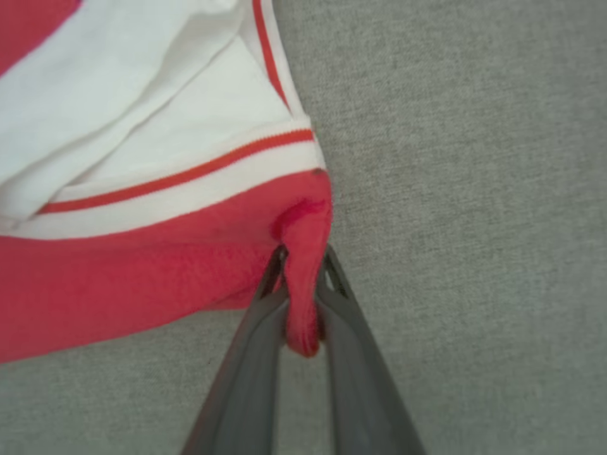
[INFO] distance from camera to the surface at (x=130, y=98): 3.7in
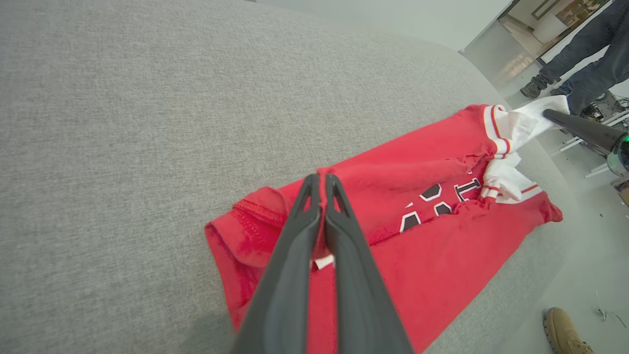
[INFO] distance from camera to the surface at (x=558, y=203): 15.0in
